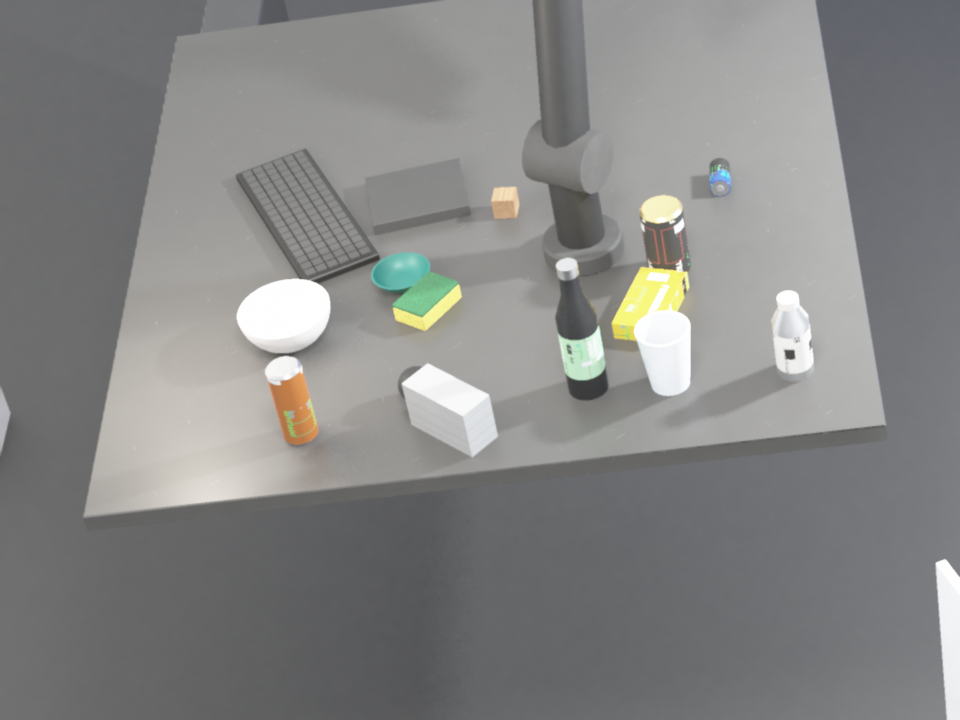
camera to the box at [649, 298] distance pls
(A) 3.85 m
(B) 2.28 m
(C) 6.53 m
(A)
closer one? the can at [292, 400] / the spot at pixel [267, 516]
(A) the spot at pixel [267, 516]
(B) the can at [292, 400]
(B)
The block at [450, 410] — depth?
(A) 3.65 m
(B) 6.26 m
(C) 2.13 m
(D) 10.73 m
(A)
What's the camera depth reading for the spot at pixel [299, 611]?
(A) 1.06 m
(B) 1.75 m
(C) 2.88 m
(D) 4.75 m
(D)
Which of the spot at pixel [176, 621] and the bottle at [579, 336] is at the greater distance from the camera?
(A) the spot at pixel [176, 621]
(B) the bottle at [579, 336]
(A)
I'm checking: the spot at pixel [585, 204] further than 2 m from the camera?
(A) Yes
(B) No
(A)
